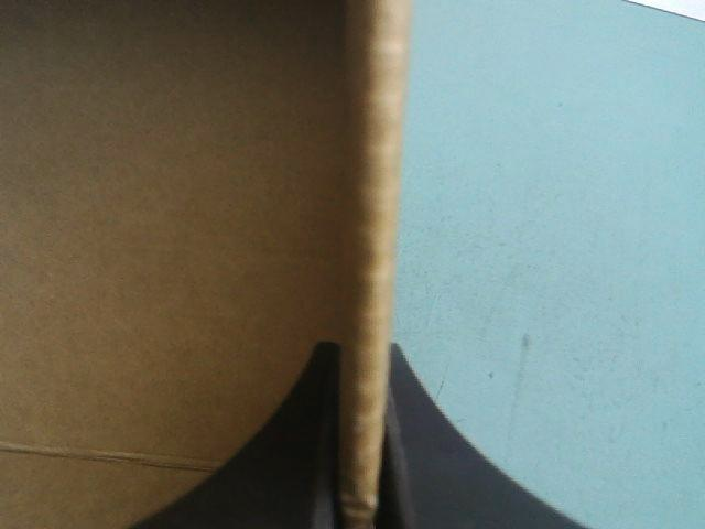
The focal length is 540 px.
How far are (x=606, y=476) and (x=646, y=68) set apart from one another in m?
0.359

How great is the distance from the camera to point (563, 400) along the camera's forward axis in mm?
392

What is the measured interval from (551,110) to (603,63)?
0.259ft

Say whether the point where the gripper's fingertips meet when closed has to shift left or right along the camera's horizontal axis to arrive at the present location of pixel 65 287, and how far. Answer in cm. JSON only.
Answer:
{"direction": "left", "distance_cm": 9.3}

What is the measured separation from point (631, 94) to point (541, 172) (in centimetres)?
12.7

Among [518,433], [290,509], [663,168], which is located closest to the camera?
[290,509]

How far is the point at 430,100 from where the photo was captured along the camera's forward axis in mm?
468

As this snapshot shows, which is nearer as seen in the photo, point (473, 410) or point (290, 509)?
point (290, 509)

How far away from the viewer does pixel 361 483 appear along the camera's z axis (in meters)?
0.088

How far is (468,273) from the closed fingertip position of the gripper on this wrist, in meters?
0.308

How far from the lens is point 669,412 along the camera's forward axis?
0.397 m

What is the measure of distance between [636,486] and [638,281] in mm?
150

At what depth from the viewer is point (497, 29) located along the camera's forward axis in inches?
19.83

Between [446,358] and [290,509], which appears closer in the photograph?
[290,509]

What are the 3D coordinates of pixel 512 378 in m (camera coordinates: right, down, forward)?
(0.117, 0.101, 0.393)

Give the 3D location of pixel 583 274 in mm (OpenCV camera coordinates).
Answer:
(182, 28, 428)

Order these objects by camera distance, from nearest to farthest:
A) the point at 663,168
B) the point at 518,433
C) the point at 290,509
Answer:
the point at 290,509
the point at 518,433
the point at 663,168

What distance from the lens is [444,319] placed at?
0.403 m

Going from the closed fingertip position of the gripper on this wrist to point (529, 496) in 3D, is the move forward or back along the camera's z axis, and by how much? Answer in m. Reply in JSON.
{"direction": "back", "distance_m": 0.055}

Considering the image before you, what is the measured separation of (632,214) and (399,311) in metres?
0.216

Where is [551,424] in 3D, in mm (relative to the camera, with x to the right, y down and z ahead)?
(141, 131, 385)

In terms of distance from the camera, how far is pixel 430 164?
1.465ft

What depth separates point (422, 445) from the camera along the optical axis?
0.259 ft

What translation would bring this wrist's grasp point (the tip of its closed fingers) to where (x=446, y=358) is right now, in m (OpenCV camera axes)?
(0.068, 0.054, 0.270)

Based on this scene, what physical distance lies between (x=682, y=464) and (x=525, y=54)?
353 millimetres

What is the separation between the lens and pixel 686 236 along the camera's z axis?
1.475 feet
